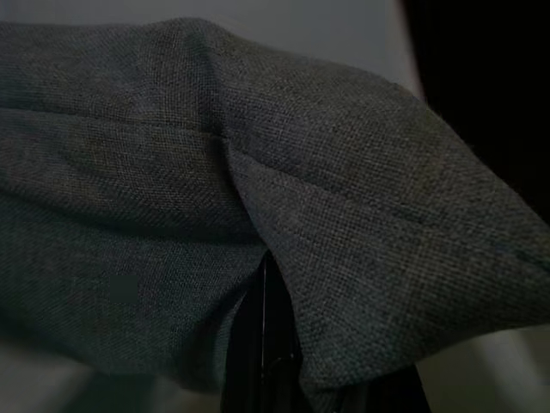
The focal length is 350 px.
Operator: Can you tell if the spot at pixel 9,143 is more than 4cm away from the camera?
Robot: yes
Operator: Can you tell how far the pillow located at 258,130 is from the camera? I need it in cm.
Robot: around 7.8cm
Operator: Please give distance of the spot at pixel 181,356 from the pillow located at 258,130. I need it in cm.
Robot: around 7.2cm
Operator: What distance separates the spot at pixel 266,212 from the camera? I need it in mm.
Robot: around 74mm
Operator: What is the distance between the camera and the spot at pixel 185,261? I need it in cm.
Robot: around 10.1cm
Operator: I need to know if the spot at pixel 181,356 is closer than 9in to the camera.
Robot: yes
